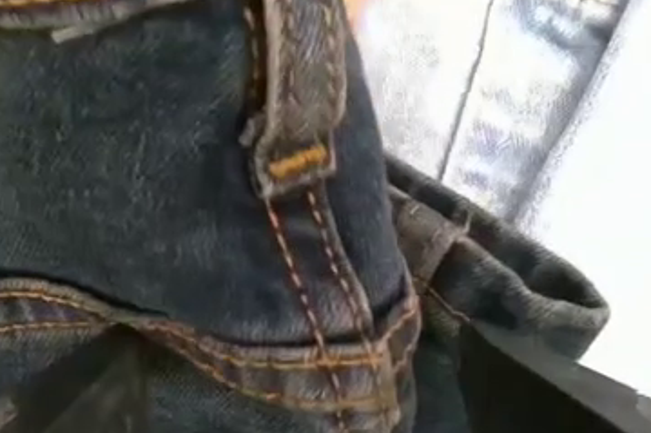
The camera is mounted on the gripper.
How much should the claw move across and up or down to aim at the waistband at column 281, row 134 in mm? Roughly is fine.
5 millimeters left, then 41 millimeters up.
How far from the camera would you say the waistband at column 281, row 134 is in mm? Roughly is fine.
Approx. 82 millimeters.
